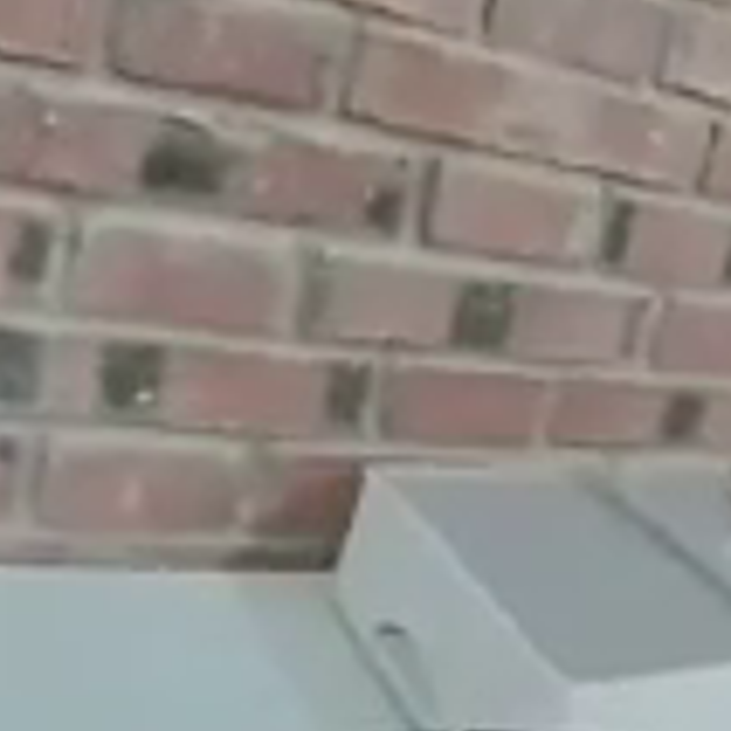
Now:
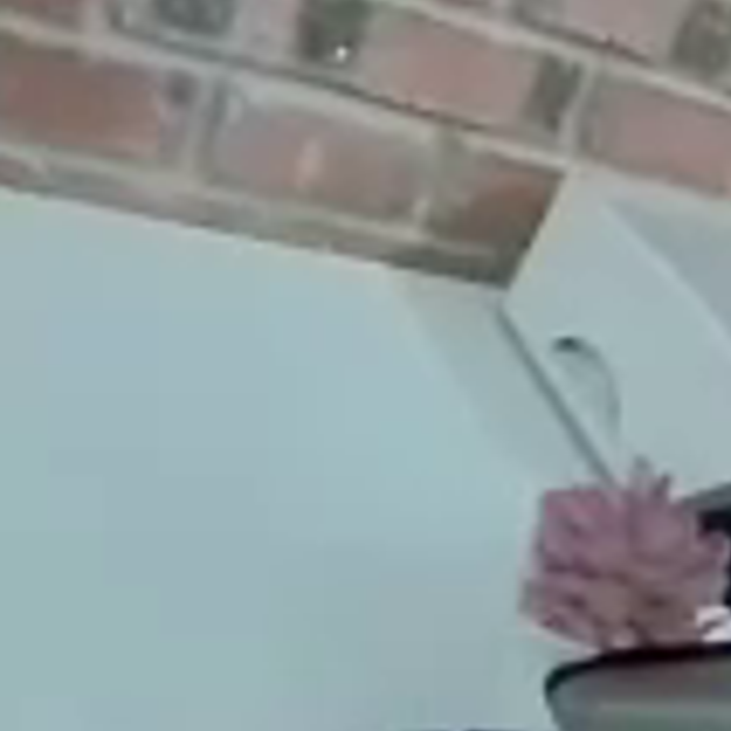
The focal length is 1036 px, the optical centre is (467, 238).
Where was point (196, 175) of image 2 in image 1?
[30, 522]
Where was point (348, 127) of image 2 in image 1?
[161, 458]
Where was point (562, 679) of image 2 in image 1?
out of view
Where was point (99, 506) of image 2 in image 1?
out of view
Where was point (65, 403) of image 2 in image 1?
out of view
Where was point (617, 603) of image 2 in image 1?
out of view
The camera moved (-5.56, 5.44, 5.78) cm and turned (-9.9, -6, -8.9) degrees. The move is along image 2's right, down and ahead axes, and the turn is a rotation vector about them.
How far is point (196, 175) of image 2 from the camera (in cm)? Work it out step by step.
Same point in image 1: (30, 522)
Lens distortion: too large to triangulate
Estimated depth: about 48.6 cm
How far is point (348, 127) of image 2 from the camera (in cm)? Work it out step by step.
Same point in image 1: (161, 458)
Lens distortion: too large to triangulate
Estimated depth: about 49.8 cm
